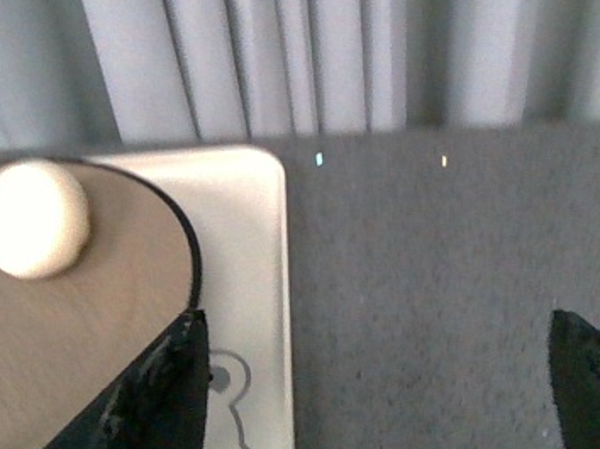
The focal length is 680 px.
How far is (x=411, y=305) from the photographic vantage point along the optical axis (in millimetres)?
350

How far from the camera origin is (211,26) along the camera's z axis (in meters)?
0.415

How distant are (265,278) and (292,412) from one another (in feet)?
0.296

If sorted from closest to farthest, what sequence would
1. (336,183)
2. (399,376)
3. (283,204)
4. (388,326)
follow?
(399,376)
(388,326)
(283,204)
(336,183)

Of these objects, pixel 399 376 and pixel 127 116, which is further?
pixel 127 116

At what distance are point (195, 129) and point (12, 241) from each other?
0.588 ft

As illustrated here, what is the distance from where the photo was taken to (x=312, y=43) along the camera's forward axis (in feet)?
1.412

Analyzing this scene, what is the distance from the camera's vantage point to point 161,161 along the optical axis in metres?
0.455

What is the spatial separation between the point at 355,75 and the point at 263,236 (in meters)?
0.128

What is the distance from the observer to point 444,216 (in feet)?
1.329

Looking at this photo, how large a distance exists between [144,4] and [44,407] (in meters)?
0.243

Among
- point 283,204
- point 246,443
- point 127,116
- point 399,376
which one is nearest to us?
point 246,443

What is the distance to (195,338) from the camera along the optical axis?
0.092 meters

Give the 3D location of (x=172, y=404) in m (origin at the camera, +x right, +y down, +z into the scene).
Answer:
(-0.015, 0.021, 0.081)

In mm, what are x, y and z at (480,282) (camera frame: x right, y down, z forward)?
(96, 30, 359)

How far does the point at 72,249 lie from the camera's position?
0.337 m

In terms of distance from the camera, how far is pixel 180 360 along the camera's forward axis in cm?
8.7

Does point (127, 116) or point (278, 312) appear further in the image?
point (127, 116)

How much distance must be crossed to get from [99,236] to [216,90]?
14.3 centimetres

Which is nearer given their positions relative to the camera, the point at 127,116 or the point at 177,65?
the point at 177,65

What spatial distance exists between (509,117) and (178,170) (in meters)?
0.236

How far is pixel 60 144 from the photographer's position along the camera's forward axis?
0.499 metres

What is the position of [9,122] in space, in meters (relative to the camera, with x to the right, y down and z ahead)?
(-0.203, -0.071, 0.470)
